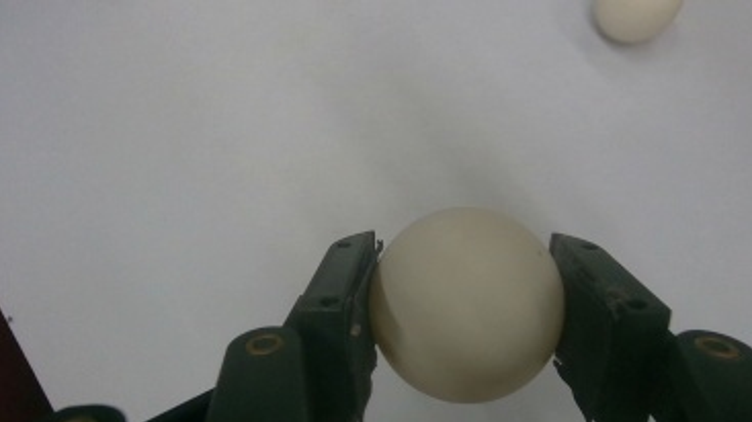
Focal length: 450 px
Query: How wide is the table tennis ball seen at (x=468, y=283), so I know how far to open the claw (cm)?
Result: 3.7 cm
